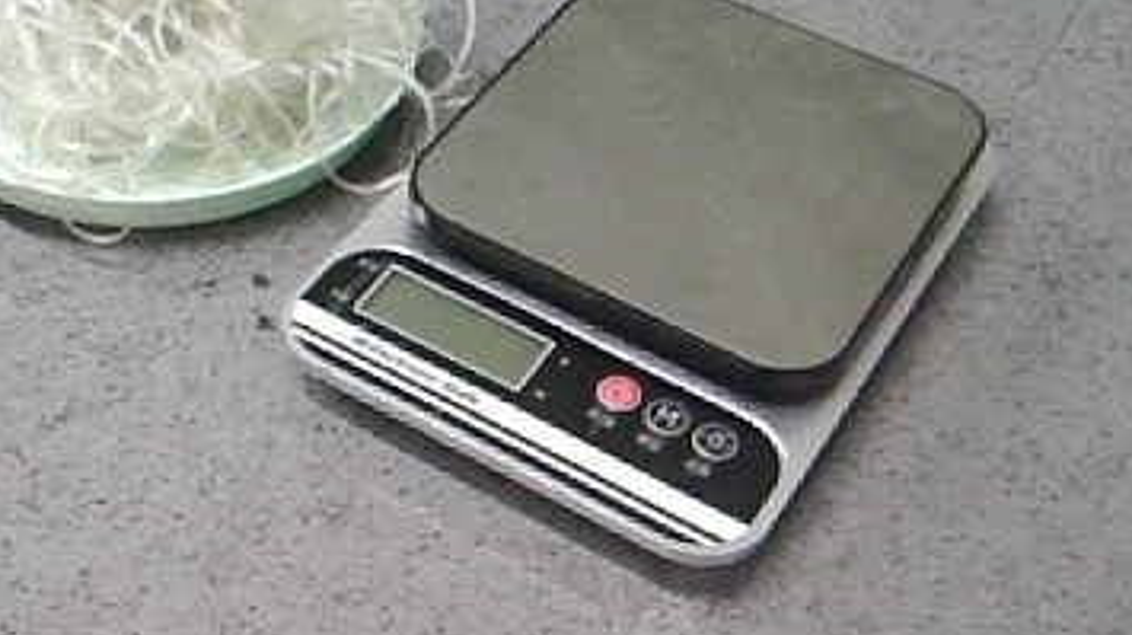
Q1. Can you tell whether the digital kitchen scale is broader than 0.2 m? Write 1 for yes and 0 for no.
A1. 0

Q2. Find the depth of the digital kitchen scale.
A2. The camera sees the digital kitchen scale at a depth of 0.434 m.

